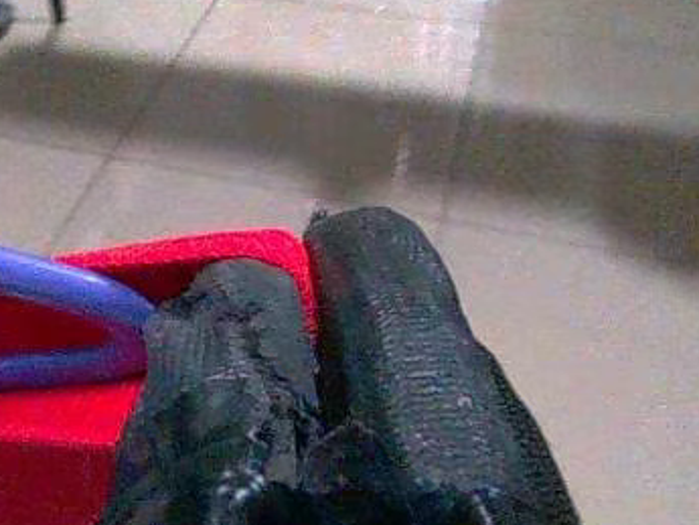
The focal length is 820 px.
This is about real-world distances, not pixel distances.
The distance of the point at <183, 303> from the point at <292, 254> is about 0.7 inches.
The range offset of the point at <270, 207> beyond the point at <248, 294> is 44.6 inches.
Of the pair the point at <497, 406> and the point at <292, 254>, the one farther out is the point at <292, 254>.
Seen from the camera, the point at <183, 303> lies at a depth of 3.1 inches.
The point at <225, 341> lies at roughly 2.7 inches from the camera.
